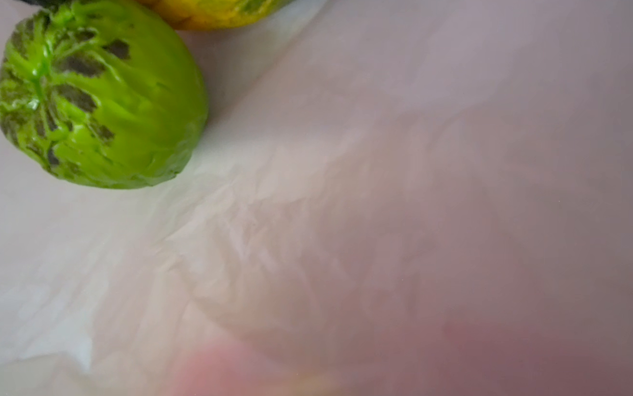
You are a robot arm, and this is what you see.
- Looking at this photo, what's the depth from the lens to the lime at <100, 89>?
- 3.7in.
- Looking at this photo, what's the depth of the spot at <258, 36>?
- 5.2in.
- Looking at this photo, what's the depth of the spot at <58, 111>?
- 3.7in.
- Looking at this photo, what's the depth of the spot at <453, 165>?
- 4.5in.
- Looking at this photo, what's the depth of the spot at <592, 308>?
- 4.2in.
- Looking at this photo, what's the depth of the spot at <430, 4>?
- 4.5in.
